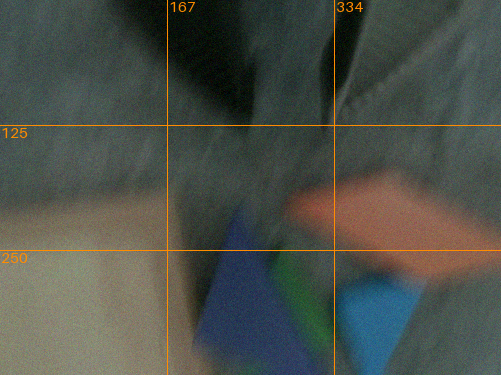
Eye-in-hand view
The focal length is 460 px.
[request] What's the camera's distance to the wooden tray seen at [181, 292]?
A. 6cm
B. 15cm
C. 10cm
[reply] B. 15cm
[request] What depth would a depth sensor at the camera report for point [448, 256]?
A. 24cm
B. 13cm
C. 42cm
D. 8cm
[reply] B. 13cm
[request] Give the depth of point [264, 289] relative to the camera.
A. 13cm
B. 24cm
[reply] A. 13cm
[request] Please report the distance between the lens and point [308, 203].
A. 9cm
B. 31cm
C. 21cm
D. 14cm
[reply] D. 14cm
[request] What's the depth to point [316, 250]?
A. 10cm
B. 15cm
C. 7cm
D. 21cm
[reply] B. 15cm
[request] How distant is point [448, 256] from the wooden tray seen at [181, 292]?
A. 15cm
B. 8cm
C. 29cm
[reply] B. 8cm
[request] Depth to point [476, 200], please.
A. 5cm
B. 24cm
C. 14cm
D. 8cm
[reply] C. 14cm
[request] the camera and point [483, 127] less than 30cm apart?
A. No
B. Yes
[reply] B. Yes
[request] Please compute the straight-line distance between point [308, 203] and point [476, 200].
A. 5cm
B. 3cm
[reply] A. 5cm
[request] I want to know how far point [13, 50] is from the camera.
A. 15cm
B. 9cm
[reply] A. 15cm
